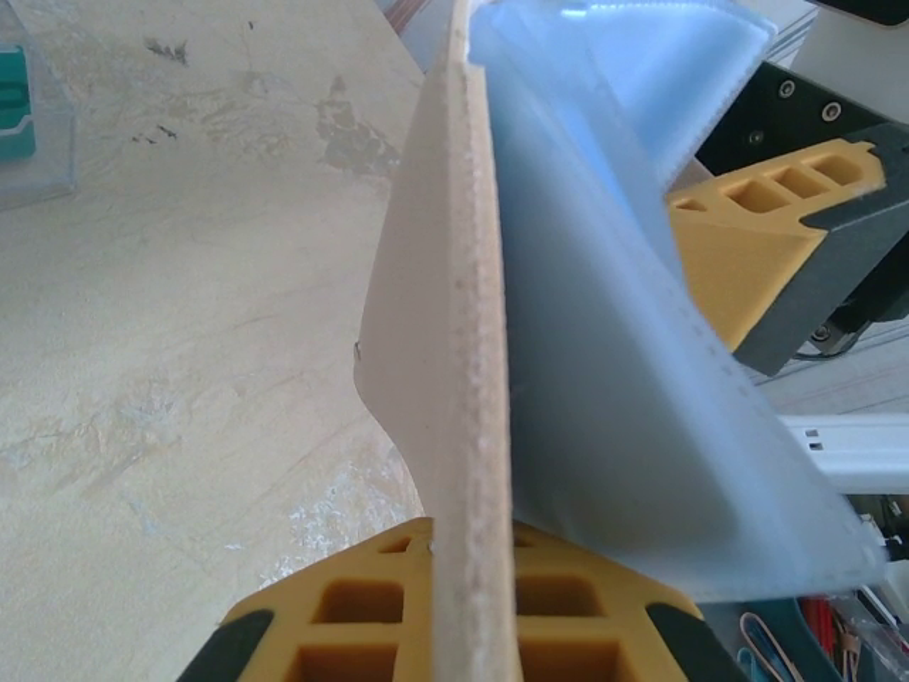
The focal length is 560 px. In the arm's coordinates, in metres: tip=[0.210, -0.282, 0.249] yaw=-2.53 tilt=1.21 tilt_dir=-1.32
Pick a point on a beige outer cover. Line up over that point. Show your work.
Beige outer cover: pixel (452, 418)
Where the gripper would land: (75, 642)
Offset right in the picture ~ -0.029 m (measured parallel to the ground, though from here the point appears right of the landing spot)
Offset up in the picture ~ 0.002 m
Picture right, in the arm's axes = (cos(yaw), sin(yaw)) = (cos(-2.53), sin(-2.53)) = (-0.819, -0.574)
Picture up, in the arm's axes = (-sin(yaw), cos(yaw)) = (0.574, -0.819)
Move = offset right * picture right + offset up * picture up = -0.029 * (-0.819, -0.574) + 0.002 * (0.574, -0.819) = (0.025, 0.015) m
Goal = tip + move = (0.210, -0.282) + (0.025, 0.015) = (0.235, -0.267) m
Length of the move = sqrt(0.025**2 + 0.015**2) = 0.029 m
Lined up to begin with (within 0.02 m)? 0.029 >= 0.02, so no
